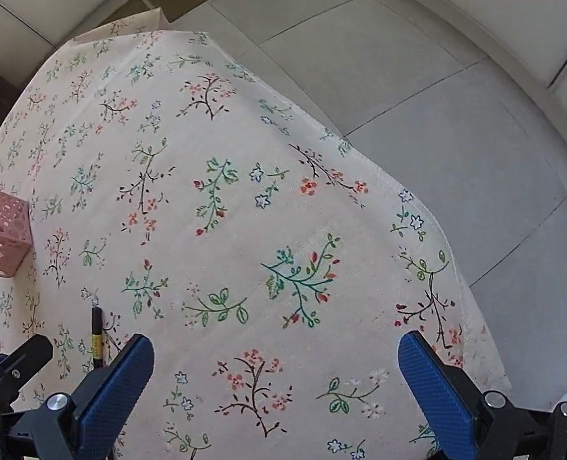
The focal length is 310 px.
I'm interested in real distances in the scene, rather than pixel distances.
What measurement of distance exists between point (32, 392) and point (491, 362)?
414mm

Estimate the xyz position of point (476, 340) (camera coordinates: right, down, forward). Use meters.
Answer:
(0.106, 0.058, 0.135)

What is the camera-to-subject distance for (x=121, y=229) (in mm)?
213

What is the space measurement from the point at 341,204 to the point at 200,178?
0.097m

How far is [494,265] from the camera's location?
1.232 feet

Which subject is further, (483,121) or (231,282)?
(483,121)

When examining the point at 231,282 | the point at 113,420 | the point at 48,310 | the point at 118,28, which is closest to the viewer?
the point at 113,420

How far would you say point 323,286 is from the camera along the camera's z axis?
168 millimetres

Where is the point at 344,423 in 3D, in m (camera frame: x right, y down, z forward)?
(0.036, 0.110, 0.147)

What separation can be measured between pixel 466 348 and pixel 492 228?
34.0 cm

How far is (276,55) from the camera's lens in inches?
21.39

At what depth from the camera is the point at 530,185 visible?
0.378m

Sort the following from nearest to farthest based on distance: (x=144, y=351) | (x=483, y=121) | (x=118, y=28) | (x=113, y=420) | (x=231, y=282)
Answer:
(x=113, y=420), (x=144, y=351), (x=231, y=282), (x=118, y=28), (x=483, y=121)

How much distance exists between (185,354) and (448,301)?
16.6 centimetres

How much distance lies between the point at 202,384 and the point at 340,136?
41.9cm

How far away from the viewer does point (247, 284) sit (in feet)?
0.587

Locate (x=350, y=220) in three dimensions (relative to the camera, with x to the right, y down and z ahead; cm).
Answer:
(3.8, -0.6, 17.3)

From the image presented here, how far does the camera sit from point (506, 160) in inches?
15.65

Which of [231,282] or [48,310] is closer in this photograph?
[231,282]

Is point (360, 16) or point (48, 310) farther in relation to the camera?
point (360, 16)

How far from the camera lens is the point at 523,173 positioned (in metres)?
0.386

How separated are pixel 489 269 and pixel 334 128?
33.0cm

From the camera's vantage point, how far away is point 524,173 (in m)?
0.385
